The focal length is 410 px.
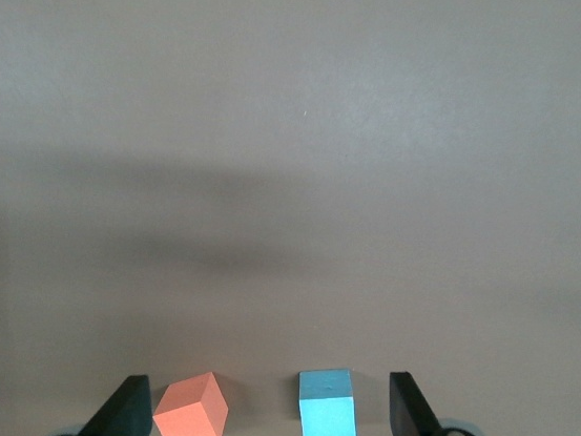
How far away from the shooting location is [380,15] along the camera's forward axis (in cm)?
41.8

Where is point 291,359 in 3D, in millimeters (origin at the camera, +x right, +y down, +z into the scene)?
(1, 176, 498)

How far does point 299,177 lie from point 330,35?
0.492 ft

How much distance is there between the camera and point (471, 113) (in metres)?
0.43

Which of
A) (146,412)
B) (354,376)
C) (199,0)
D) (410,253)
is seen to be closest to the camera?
(146,412)

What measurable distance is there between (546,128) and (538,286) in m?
0.18

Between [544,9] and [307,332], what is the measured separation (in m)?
0.43

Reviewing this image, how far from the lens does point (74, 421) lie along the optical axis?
526 mm

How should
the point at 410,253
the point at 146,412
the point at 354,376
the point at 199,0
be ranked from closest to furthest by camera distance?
the point at 146,412
the point at 199,0
the point at 410,253
the point at 354,376

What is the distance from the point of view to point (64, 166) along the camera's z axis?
462 millimetres

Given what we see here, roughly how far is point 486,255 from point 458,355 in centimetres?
13.0

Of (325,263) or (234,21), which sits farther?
(325,263)

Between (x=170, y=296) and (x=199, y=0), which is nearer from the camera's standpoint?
(x=199, y=0)

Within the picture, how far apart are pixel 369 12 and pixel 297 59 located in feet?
0.28

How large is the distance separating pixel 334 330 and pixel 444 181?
21.6 cm

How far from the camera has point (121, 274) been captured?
0.48 m

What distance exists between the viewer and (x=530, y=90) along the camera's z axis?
427 millimetres

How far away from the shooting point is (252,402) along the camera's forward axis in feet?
1.68

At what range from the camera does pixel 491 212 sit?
45.3 centimetres

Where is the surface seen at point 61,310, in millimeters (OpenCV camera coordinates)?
(-281, 113, 496)

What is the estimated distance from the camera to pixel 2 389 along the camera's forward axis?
520 millimetres

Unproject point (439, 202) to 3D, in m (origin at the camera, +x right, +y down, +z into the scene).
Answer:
(0.167, -0.018, 0.453)
